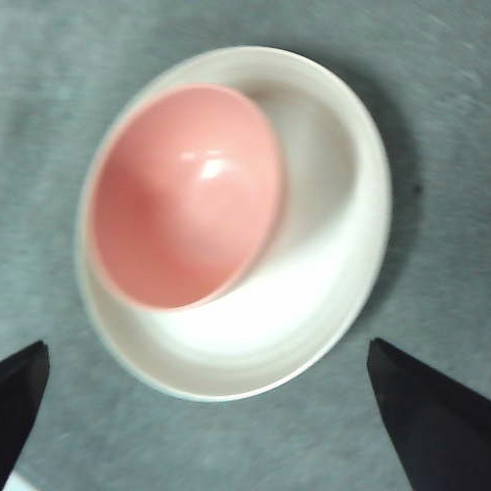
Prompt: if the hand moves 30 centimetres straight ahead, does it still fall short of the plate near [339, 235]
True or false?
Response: false

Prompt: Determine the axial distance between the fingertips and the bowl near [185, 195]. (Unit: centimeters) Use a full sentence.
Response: Measured along the approach axis, the fingertips are short of the bowl by 18 centimetres.

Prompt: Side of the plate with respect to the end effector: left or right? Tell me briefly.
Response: Measured against the claw, the plate lies right.

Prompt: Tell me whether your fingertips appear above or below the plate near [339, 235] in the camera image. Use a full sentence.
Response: The fingertips appear below the plate near [339, 235] in the camera image.

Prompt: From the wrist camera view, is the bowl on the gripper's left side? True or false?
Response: true

